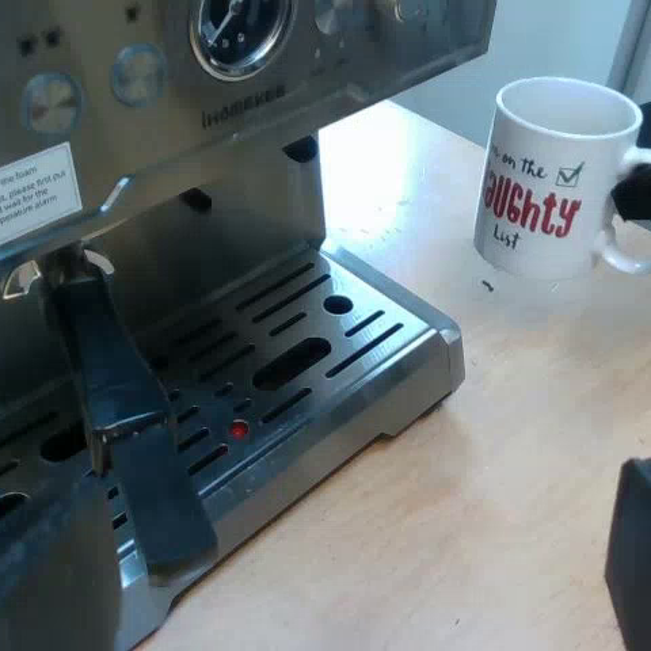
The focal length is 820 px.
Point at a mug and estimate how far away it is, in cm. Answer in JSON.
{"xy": [548, 176], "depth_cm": 45.3}
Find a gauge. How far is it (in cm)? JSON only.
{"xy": [243, 27], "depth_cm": 27.5}
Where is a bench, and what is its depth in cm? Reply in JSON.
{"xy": [548, 448], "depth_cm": 51.3}
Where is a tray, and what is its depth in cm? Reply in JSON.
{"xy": [426, 360], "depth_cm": 48.7}
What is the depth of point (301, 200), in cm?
52.7
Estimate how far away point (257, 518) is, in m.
0.424
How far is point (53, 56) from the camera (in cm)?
22.8
